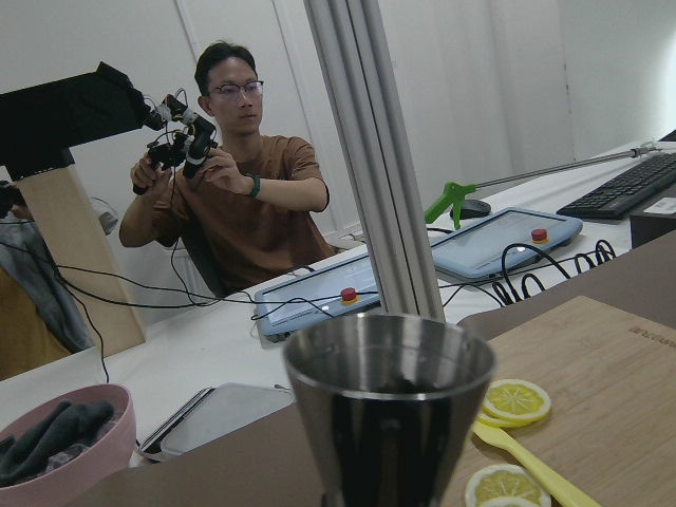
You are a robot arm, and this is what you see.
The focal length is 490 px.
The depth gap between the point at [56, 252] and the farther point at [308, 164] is 56.2cm.
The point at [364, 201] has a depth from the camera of 50.0cm.
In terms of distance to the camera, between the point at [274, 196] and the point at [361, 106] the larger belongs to the point at [274, 196].
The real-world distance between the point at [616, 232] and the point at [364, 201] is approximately 72.9cm.
